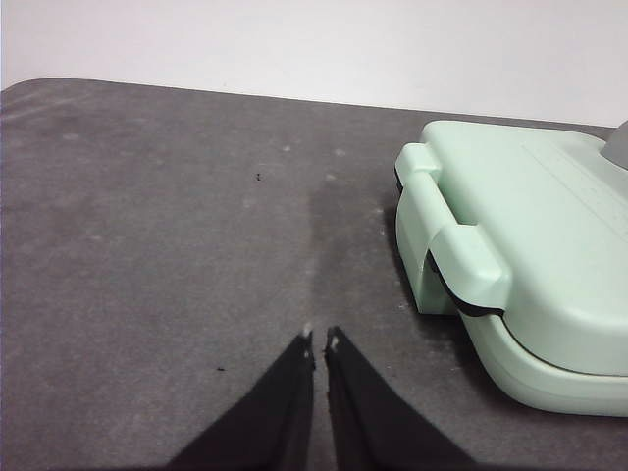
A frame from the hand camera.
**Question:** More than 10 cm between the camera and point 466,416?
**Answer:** yes

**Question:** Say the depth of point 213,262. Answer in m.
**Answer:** 0.333

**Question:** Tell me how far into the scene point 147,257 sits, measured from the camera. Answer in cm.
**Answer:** 33.1

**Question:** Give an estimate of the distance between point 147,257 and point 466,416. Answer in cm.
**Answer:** 24.0

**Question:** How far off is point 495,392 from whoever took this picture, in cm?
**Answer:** 26.1

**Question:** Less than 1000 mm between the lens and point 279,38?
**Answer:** yes

